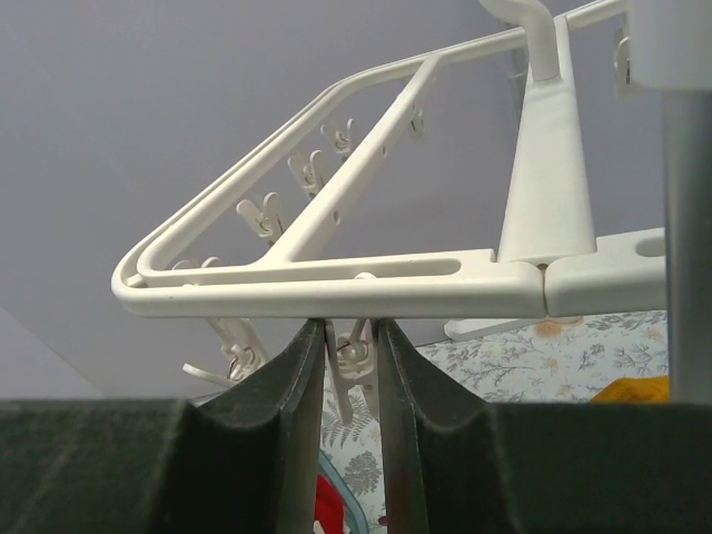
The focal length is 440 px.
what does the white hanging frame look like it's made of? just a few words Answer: white molded plastic
Please report the distance between the lens and the small white clip at [358, 354]. In metres, please. Answer: Roughly 0.146 metres from the viewpoint.
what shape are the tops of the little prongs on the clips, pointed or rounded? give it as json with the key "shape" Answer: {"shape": "rounded"}
Work out how far pixel [345, 114] is from the camera's viewpoint. In metres, please. Answer: The depth is 0.549 metres.
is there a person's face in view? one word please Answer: no
From where this photo was taken, how far away is pixel [146, 213] in metres? Answer: Estimated at 0.663 metres.
